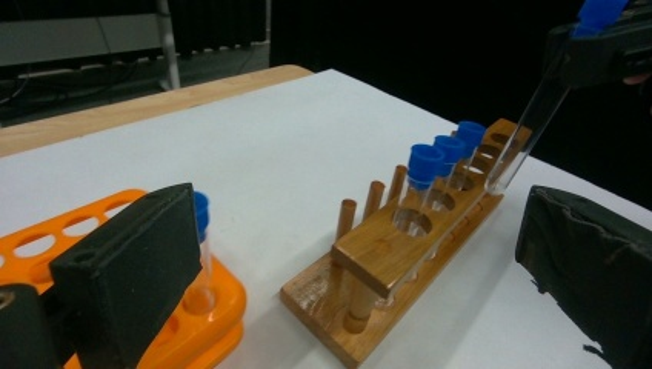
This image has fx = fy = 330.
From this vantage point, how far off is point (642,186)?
about 68.2 cm
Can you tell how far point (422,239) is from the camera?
about 17.3 cm
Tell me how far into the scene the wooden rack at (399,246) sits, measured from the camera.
about 16.7 cm
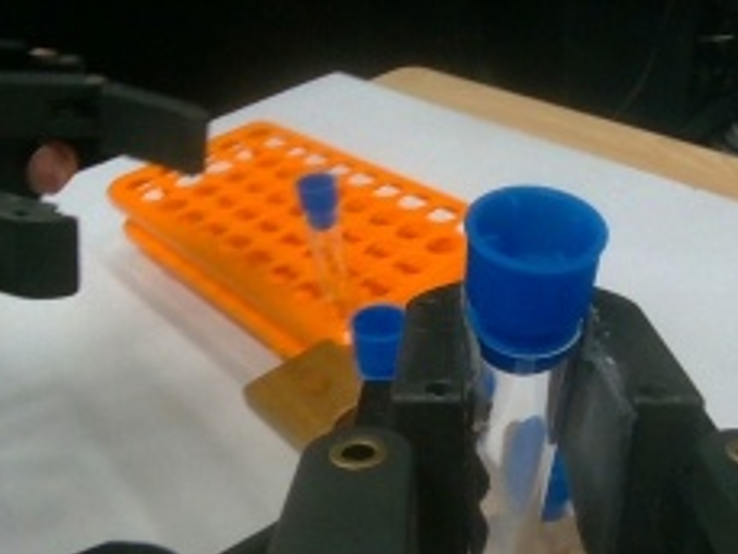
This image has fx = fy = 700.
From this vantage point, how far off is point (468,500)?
about 8.0 cm
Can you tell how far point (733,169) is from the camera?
about 51.2 cm
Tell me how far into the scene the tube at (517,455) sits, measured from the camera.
about 8.4 cm
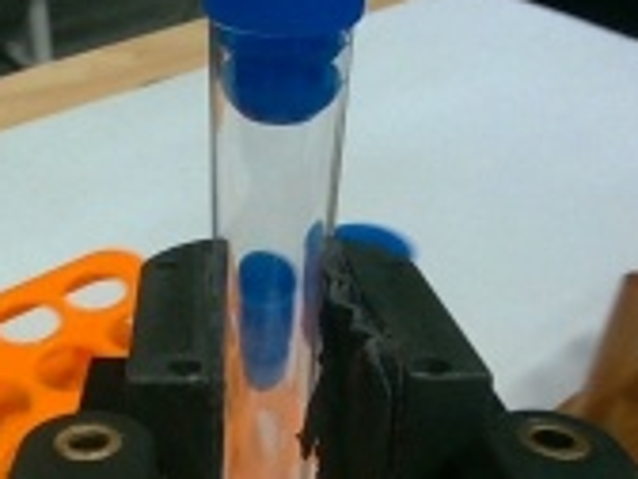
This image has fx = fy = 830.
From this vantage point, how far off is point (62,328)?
about 21.7 cm
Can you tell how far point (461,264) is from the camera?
about 34.5 cm
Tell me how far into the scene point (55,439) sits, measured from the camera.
about 6.8 cm
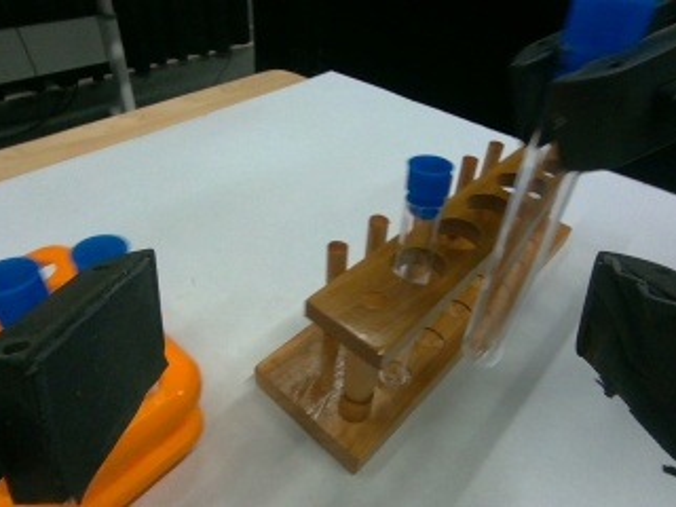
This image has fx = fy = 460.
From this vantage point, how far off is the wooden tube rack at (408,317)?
about 16.1 cm
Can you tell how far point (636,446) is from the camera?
about 22.5 cm
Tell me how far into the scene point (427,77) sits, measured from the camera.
about 110.9 cm
